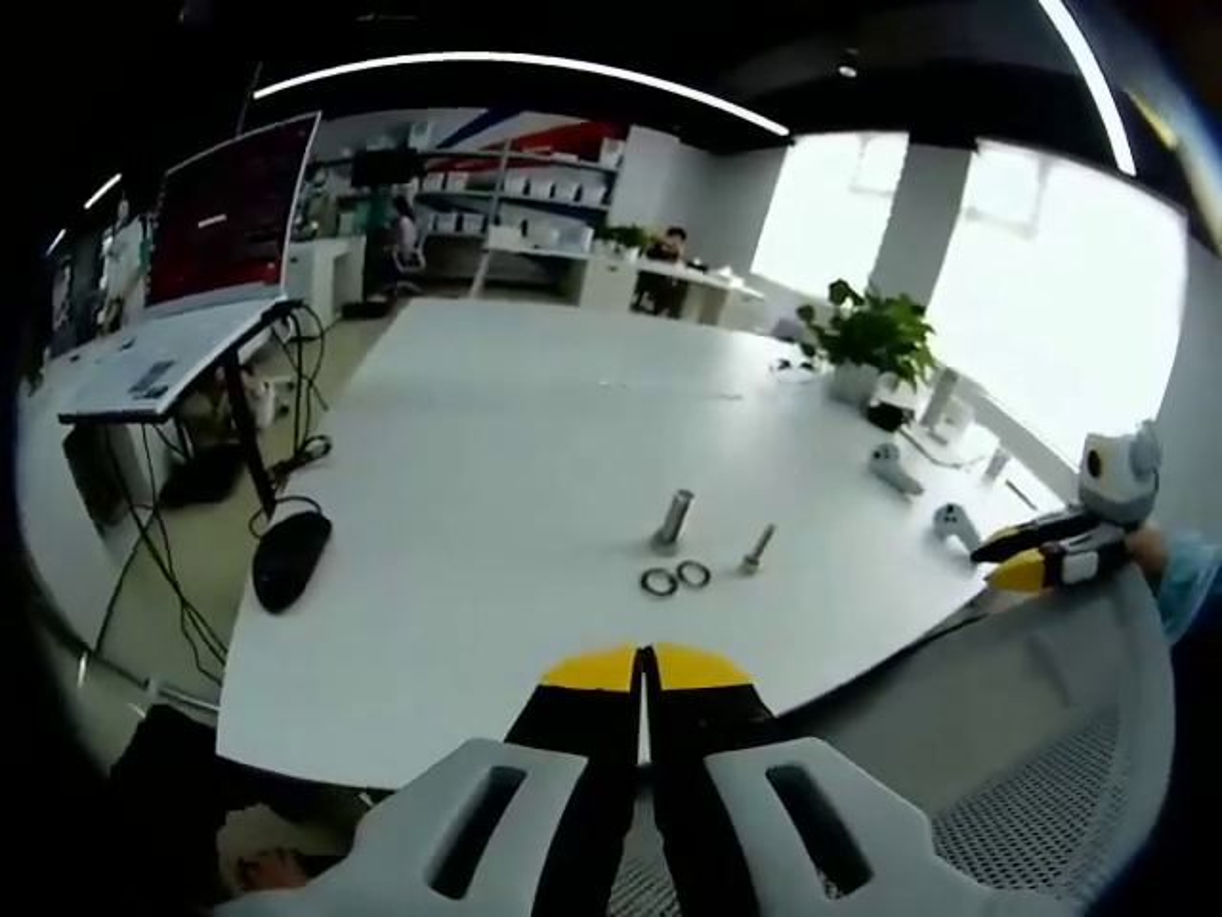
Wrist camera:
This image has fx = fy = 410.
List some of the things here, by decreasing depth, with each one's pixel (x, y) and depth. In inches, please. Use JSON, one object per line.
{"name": "green potted plant", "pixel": [606, 235], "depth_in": 124.9}
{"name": "computer monitor", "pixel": [375, 167], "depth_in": 93.5}
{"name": "green potted plant", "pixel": [869, 335], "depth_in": 35.6}
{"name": "white game controller", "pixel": [884, 461], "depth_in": 25.8}
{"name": "white game controller", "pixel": [949, 520], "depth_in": 20.7}
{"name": "metal cylinder", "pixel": [667, 535], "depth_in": 15.6}

